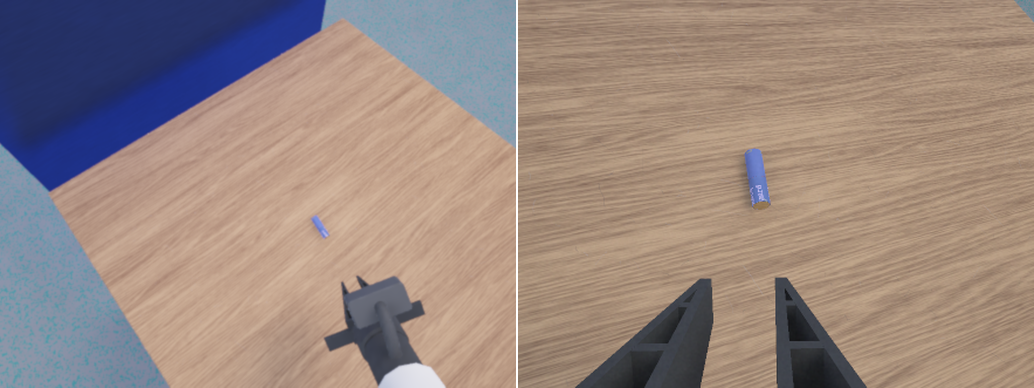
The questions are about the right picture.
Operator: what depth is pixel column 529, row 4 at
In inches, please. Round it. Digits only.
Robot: 16
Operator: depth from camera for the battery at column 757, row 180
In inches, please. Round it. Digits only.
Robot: 14
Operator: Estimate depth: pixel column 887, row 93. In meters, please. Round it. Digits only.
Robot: 0.46
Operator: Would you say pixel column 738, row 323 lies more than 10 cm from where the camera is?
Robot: Yes.
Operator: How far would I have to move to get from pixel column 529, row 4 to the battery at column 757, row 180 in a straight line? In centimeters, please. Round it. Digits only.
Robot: 27
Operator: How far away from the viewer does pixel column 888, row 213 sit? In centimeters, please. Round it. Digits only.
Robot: 38
